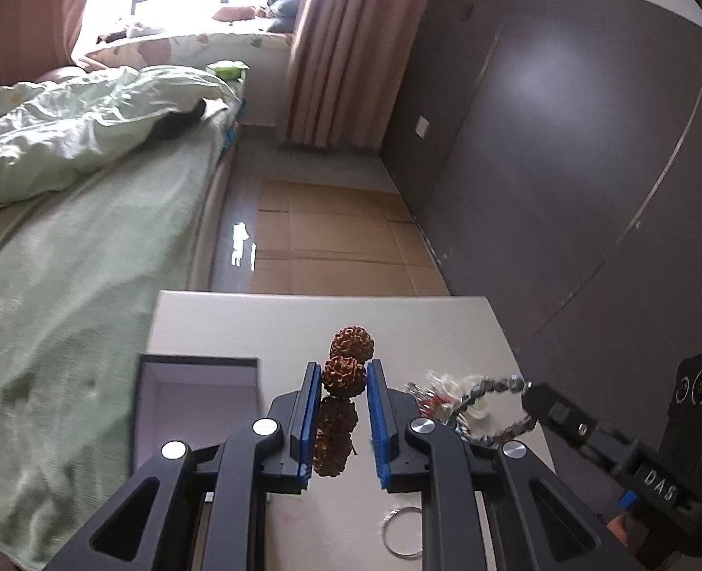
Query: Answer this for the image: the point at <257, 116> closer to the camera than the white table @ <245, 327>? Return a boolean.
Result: false
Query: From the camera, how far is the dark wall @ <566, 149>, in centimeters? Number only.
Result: 56.5
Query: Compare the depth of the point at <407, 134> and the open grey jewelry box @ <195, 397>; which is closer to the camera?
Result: open grey jewelry box @ <195, 397>
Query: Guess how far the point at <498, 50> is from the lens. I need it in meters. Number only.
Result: 0.707
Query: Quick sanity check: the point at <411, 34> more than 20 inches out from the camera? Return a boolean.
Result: true
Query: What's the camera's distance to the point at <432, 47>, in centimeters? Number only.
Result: 106.9
